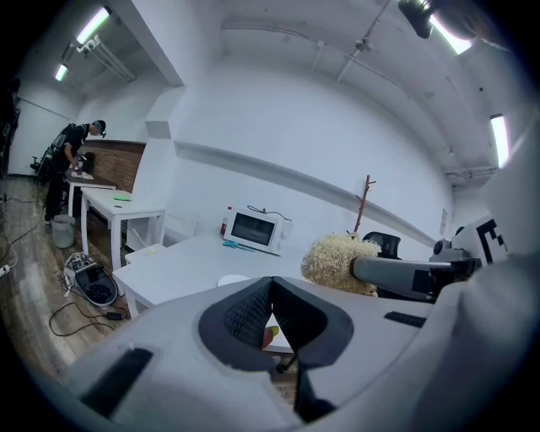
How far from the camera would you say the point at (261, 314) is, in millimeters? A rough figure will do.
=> 87 millimetres
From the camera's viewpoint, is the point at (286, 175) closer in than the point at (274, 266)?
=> no
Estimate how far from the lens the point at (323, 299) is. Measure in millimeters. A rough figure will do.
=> 66 millimetres
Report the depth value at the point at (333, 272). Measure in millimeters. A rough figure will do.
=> 126 millimetres
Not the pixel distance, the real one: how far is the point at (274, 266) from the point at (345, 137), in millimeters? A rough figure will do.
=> 1500 millimetres
